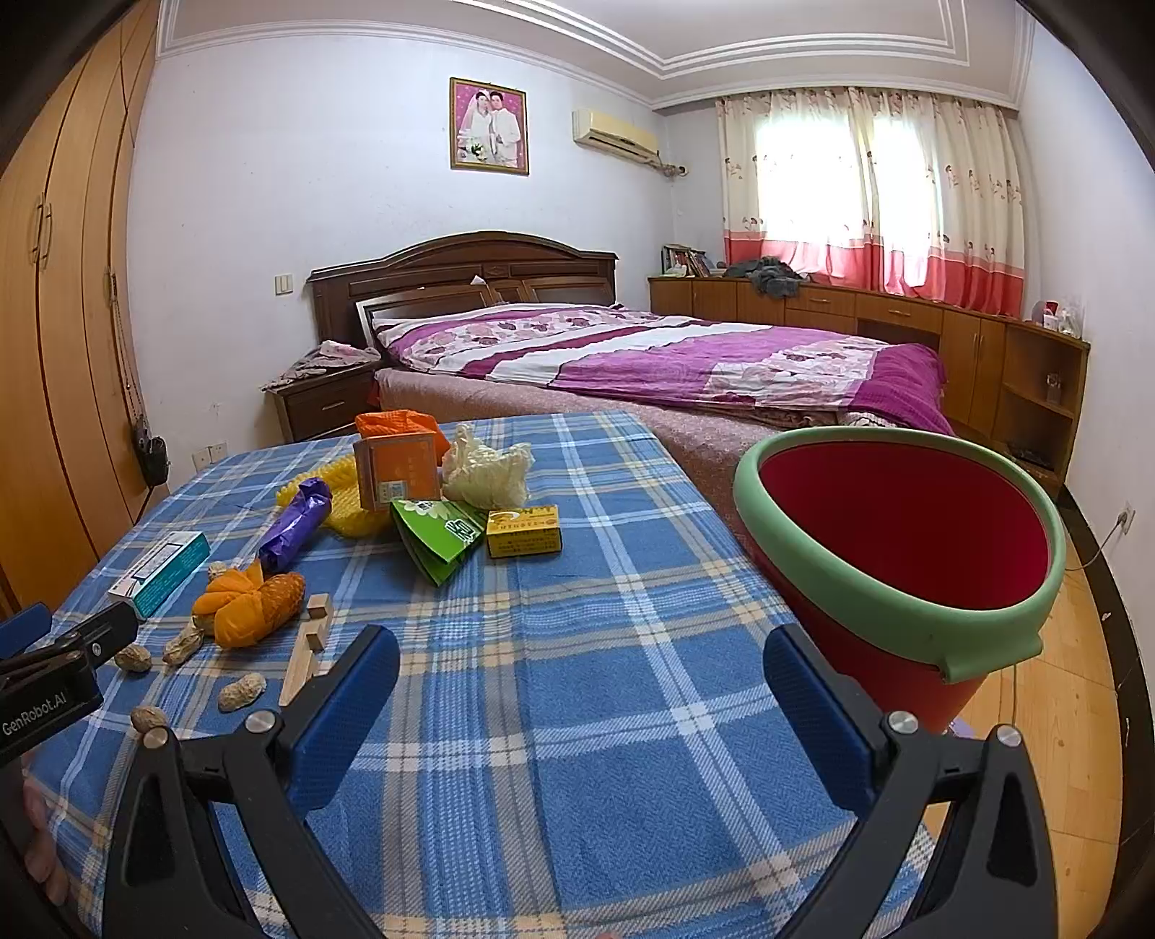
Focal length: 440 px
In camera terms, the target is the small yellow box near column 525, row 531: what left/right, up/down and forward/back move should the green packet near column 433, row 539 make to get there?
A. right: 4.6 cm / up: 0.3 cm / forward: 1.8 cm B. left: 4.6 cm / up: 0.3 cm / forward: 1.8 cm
A
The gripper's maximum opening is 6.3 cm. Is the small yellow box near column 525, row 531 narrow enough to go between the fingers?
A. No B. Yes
B
